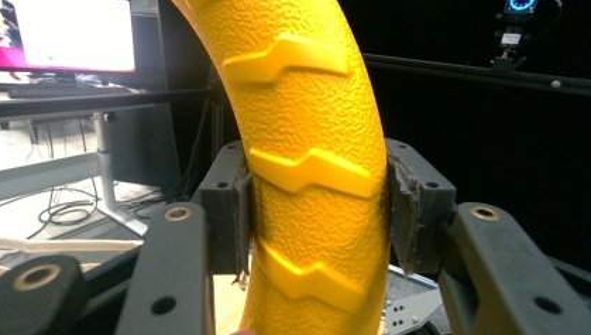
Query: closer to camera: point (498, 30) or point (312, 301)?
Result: Point (312, 301).
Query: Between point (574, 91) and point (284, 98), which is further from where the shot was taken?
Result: Point (574, 91).
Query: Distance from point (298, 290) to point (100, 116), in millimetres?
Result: 1898 millimeters.
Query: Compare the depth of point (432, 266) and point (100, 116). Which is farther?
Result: Point (100, 116).
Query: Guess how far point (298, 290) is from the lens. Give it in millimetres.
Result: 86 millimeters.
